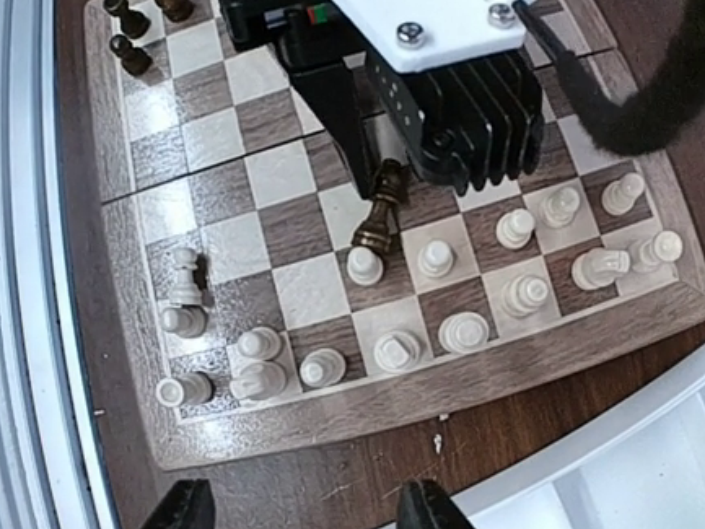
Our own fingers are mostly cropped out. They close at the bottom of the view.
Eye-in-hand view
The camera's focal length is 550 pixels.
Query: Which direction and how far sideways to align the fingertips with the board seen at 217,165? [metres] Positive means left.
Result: +0.042
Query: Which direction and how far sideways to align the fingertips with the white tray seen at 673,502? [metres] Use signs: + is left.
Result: -0.190
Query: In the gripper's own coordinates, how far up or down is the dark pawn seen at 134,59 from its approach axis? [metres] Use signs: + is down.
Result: -0.049
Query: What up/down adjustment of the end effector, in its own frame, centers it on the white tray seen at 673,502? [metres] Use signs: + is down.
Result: +0.131
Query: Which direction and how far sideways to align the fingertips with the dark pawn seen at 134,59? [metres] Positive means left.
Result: +0.093
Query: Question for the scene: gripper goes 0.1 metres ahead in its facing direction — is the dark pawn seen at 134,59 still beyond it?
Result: Yes.
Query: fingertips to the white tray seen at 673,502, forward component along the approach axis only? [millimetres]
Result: 71
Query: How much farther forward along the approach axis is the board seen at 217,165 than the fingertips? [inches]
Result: 7.9
